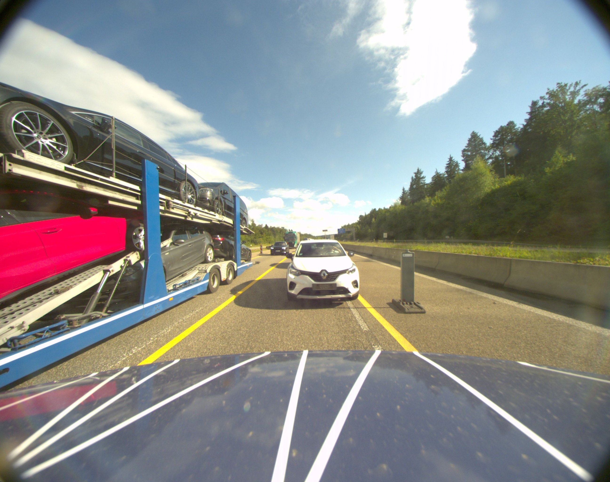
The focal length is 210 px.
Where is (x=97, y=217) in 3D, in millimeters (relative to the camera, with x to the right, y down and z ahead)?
(-3779, -470, 3878)

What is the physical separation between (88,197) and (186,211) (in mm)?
2341

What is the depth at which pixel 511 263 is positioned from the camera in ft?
20.9

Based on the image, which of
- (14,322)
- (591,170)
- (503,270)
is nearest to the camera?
(14,322)

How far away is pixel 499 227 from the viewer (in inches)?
1236

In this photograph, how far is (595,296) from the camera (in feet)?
14.4

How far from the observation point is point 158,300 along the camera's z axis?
4.23 meters

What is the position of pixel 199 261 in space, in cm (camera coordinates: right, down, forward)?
(-324, 55, 651)

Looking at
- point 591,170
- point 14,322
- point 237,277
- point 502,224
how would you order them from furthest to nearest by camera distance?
point 502,224 > point 591,170 > point 237,277 > point 14,322

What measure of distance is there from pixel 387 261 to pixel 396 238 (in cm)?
6009

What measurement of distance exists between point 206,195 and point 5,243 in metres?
5.30

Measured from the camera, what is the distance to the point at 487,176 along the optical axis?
3439cm

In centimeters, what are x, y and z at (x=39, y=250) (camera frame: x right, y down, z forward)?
(-344, 9, 276)

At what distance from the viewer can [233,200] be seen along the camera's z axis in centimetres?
878

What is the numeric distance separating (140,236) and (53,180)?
186cm

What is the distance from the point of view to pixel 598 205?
67.7 ft

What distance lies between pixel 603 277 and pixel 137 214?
9175 mm

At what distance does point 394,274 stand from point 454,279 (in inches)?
89.1

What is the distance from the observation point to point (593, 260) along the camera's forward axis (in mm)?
5479

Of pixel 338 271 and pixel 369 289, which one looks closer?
pixel 338 271

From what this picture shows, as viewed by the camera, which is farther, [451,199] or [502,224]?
[451,199]

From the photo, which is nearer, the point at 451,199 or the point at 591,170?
the point at 591,170

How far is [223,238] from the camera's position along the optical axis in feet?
29.0
